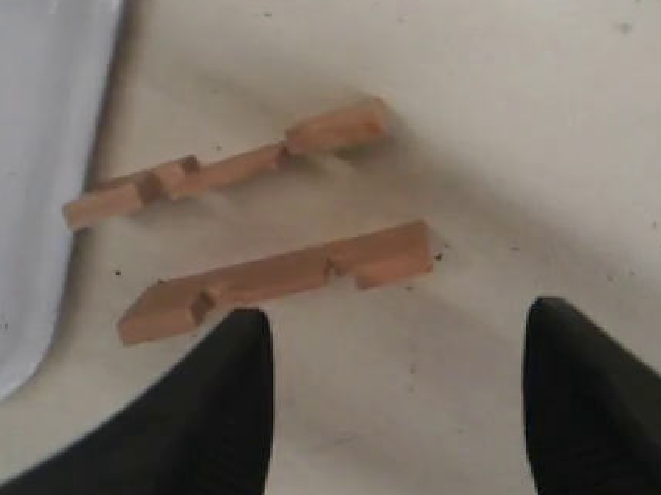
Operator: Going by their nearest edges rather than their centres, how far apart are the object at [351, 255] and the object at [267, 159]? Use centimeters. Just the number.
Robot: 2.4
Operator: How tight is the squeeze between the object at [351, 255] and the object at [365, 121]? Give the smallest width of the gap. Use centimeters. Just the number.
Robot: 2.4
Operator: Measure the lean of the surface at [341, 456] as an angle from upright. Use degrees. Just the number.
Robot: 90
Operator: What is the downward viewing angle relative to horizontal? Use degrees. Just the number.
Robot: 74
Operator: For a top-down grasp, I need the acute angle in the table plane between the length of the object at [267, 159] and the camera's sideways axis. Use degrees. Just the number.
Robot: 17
